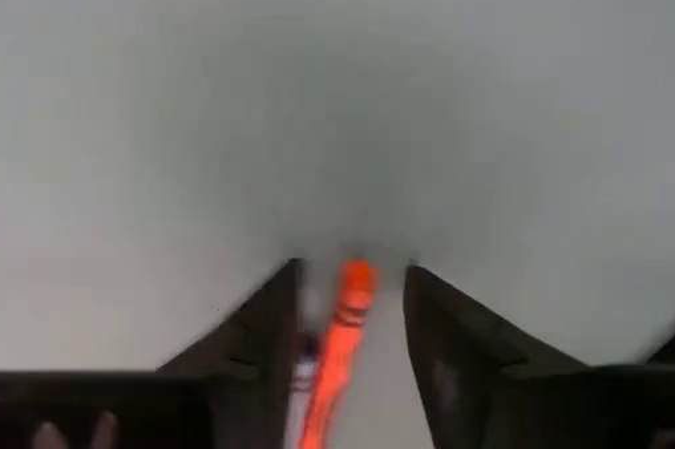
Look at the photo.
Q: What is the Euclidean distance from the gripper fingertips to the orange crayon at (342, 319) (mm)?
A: It's 10 millimetres.
